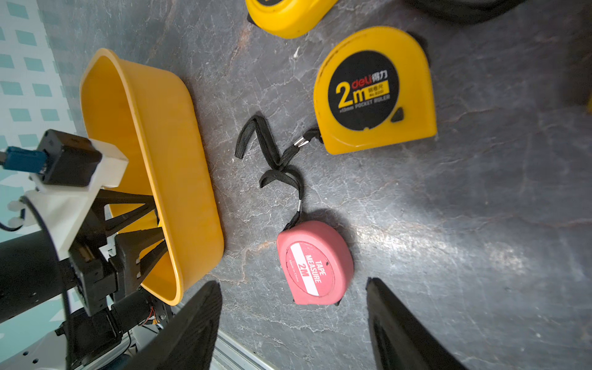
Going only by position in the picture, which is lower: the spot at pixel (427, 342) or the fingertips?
the spot at pixel (427, 342)
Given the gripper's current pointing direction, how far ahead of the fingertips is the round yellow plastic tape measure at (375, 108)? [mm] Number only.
45
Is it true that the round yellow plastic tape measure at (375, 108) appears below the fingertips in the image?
no
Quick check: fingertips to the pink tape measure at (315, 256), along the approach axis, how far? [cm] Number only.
5.1
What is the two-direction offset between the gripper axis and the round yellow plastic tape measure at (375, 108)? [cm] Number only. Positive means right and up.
[4.1, 7.1]
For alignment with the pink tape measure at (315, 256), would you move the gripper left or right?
right
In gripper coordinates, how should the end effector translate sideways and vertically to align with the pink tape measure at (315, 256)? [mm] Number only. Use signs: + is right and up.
[17, -28]
